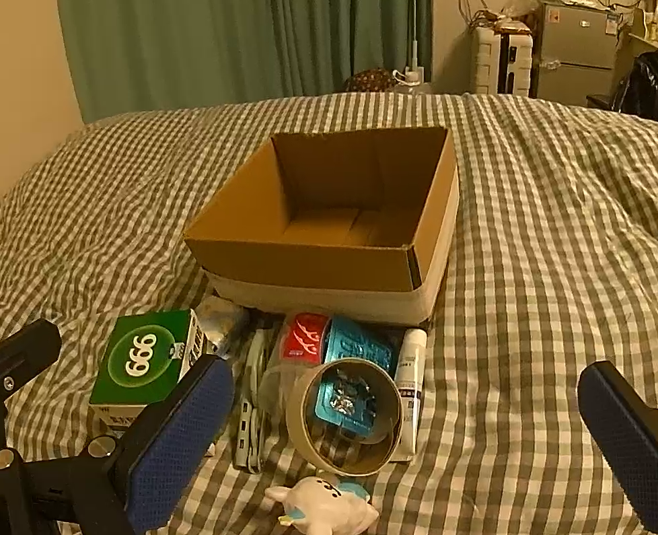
the small white plush toy at (327, 513) z-depth (mm):
229
point-to-point distance the small white plush toy at (327, 513)–the blue packet at (358, 344) (mm):
145
the white tube at (413, 375) camera range (mm):
319
lens-to-power strip at (250, 422) distance (mm):
305
